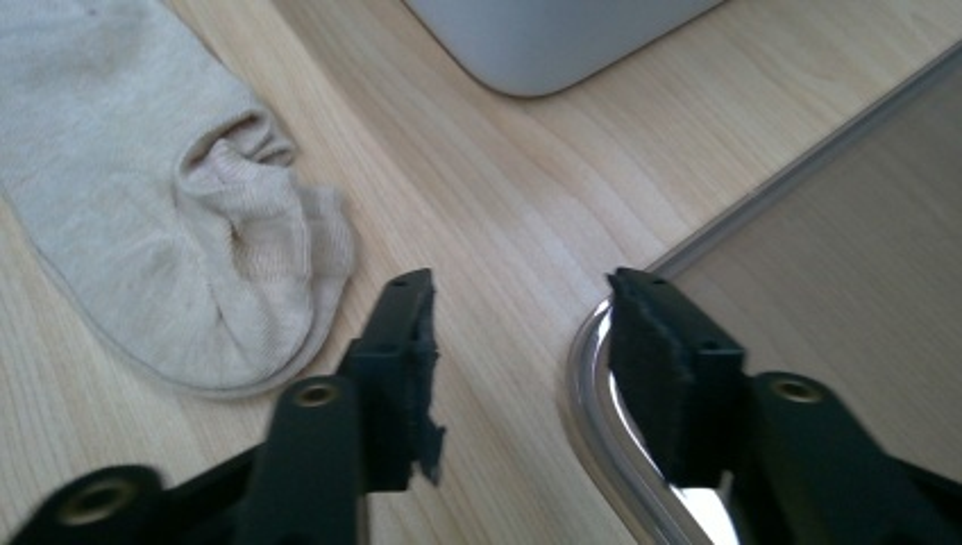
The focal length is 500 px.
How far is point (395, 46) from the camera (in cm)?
19.9
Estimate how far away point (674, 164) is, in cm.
18.6
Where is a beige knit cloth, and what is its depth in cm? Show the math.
Pixel: (196, 250)
Edge pixels: (48, 271), (253, 99)
Apparent size = sqrt((253 - 48)^2 + (271 - 99)^2) = 268 px
True size ≈ 8.6 cm
Depth = focal length * true size / apparent size = 500 * 8.6 / 268 = 16.0 cm
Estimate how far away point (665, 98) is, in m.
0.196
